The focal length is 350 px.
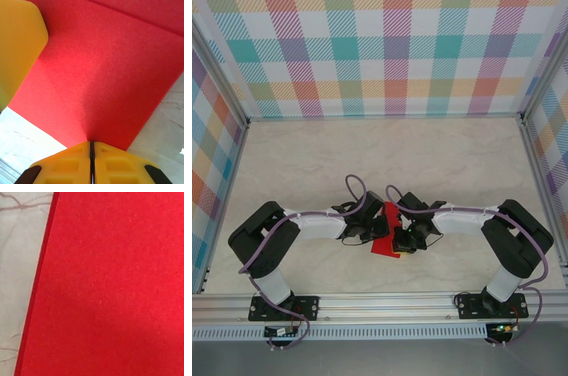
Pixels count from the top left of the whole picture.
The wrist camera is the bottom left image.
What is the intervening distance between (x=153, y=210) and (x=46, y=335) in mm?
37

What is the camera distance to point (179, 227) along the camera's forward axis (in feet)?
0.275

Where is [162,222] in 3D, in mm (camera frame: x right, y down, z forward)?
(17, -14, 82)

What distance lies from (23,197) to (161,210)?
0.102ft

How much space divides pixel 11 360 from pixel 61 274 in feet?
0.068

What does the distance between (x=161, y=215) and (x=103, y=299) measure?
0.079 feet

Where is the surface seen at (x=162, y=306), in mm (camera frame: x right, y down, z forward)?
(18, 6, 85)

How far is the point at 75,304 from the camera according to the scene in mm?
76

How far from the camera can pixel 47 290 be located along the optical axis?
0.073 m

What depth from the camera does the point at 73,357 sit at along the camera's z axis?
77 millimetres

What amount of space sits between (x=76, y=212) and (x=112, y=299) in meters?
0.021

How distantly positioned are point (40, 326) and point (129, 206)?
0.032 metres

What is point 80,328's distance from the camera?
0.253 feet

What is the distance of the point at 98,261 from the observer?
7.7cm

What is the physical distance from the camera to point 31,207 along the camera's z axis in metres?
0.070

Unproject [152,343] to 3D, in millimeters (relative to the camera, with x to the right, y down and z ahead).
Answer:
(15, 15, 86)

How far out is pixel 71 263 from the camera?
0.075 metres

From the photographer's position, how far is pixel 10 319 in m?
0.071
